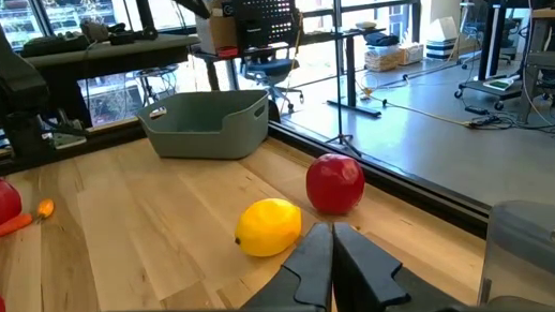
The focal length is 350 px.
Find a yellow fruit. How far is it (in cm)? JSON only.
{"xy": [269, 225], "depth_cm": 31.7}
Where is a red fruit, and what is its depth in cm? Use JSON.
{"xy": [335, 181], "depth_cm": 36.8}
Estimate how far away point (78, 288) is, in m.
0.32
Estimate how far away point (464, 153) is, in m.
2.51
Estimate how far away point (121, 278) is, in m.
0.33
